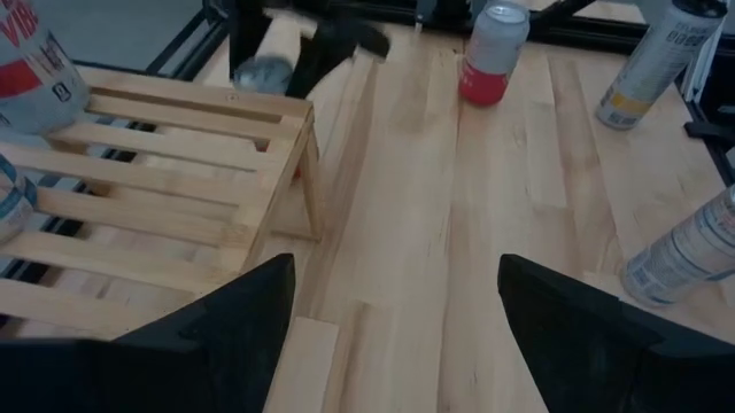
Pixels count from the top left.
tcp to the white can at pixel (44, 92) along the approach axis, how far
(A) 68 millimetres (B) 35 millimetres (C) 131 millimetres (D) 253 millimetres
C
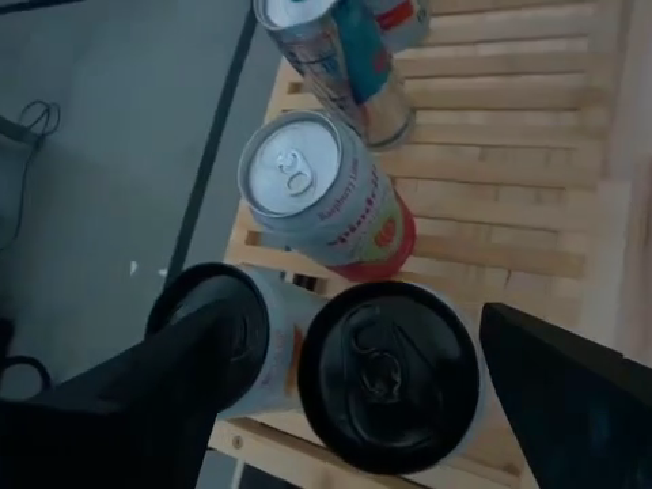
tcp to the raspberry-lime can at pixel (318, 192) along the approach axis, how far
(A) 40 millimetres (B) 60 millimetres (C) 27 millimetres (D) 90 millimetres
D
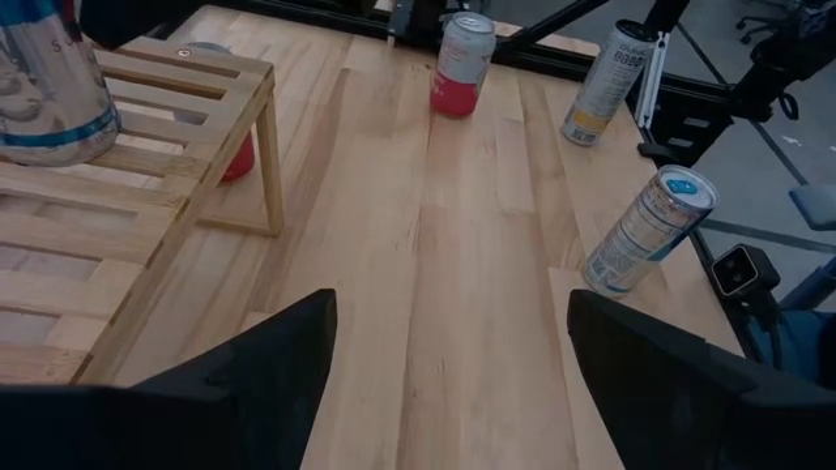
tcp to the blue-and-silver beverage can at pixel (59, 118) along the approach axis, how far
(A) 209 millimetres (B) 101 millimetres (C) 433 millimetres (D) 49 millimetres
B
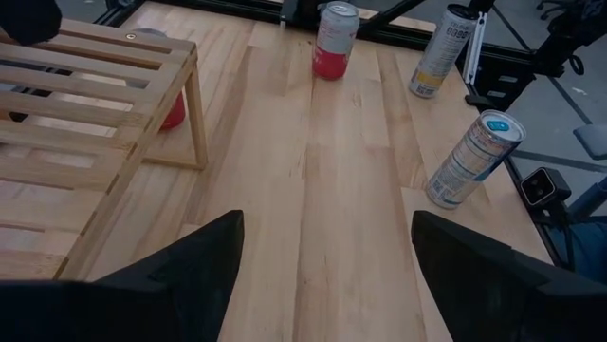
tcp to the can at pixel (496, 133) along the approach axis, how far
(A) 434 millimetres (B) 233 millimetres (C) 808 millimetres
B
